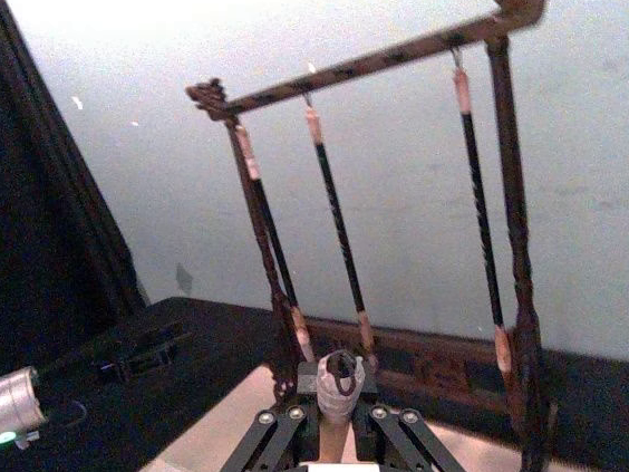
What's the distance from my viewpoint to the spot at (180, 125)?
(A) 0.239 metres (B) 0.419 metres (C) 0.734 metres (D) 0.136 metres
(C) 0.734 metres
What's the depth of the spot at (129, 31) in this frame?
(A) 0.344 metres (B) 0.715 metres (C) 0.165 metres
(B) 0.715 metres
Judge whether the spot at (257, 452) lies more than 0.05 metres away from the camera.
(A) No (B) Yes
(B) Yes
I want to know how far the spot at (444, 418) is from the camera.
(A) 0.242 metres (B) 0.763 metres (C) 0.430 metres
(C) 0.430 metres
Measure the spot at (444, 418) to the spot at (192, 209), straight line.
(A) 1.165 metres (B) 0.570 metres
(B) 0.570 metres
